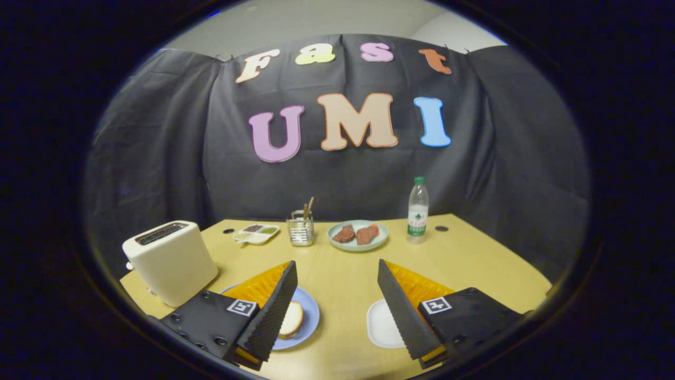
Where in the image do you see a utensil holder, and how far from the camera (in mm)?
(300,231), 583 mm

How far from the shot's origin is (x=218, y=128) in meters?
0.804

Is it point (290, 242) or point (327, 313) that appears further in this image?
point (290, 242)

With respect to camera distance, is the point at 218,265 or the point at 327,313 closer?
the point at 327,313

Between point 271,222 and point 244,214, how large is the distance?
9.52 inches

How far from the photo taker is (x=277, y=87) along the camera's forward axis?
0.762m

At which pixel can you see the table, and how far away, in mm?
(474,264), 340 mm

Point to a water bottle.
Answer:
(417, 210)

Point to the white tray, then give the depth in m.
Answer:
(381, 324), 0.217 m

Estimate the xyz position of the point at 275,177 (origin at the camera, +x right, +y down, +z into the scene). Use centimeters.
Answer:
(-36.2, -11.8, 87.8)

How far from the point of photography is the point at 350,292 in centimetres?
33.1

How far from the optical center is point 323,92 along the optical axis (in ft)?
2.495

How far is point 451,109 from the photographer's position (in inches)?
28.64

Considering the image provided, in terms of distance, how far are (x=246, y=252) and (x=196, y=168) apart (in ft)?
2.436

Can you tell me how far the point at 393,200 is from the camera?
0.868m

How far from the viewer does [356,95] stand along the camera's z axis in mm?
762

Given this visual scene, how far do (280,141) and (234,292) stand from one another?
2.953 feet

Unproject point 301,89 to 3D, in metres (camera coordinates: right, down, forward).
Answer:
(-0.225, -0.677, 0.760)

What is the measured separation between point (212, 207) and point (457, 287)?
1.289 metres

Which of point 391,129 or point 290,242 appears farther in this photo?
point 391,129

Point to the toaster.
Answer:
[171, 261]

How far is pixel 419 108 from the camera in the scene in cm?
75.6

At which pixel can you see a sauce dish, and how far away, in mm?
(257, 234), 633 mm
